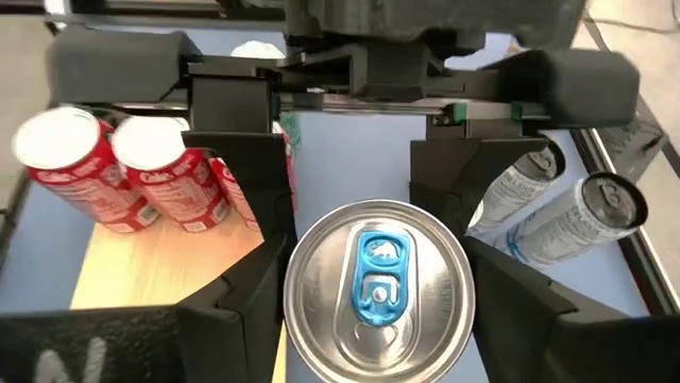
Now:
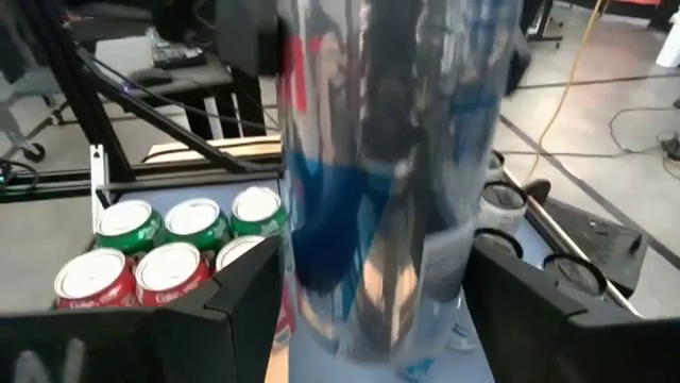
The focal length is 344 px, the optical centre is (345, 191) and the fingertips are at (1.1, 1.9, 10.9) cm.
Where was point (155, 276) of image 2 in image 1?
[137, 151]
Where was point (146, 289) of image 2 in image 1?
[129, 167]
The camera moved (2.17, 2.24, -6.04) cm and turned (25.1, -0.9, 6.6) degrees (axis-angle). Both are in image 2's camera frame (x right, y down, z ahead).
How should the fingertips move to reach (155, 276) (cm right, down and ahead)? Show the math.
Match in image 1: (137, 151)
Lens distortion: small
With the camera's turn undone = (137, 151) rotated by (-25.1, 0.9, -6.6) degrees = (137, 331)
Parallax in y = 331 − 276 = 55 px
Pixels from centre = 331 − 191 = 140 px
Depth = (focal length × move down − pixels from centre × move ahead) ÷ parallax = (344 × 2.24 − 140 × (-6.04)) ÷ 55 = (770.56 − (-845.6)) ÷ 55 = 1616.16 ÷ 55 = 29.4 cm
Right of the camera = (x − centre x) × depth ÷ focal length = (155 − 345) × 29.4 ÷ 344 = -16.2 cm
Down from the camera = (y − centre y) × depth ÷ focal length = (276 − 191) × 29.4 ÷ 344 = 7.3 cm
From the fingertips = (right, down, depth) − fingertips = (-16.2, 7.3, 29.4) − (1.1, 1.9, 10.9) = (-17.3, 5.4, 18.5) cm
Between the fingers? no
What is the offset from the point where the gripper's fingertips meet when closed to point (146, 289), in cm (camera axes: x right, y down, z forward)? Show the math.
Match in image 1: (129, 167)
Lens distortion: small
With the camera's turn undone = (129, 167) rotated by (-25.1, 0.9, -6.6) degrees = (126, 351)
Parallax in y = 351 − 289 = 62 px
Pixels from centre = 351 − 191 = 160 px
Depth = (focal length × move down − pixels from centre × move ahead) ÷ parallax = (344 × 2.24 − 160 × (-6.04)) ÷ 62 = (770.56 − (-966.4)) ÷ 62 = 1736.96 ÷ 62 = 28.0 cm
Right of the camera ≈ -16.4 cm
Down from the camera ≈ 8.1 cm
From the fingertips = (right, down, depth) − fingertips = (-16.4, 8.1, 28.0) − (1.1, 1.9, 10.9) = (-17.5, 6.2, 17.1) cm
Between the fingers? no
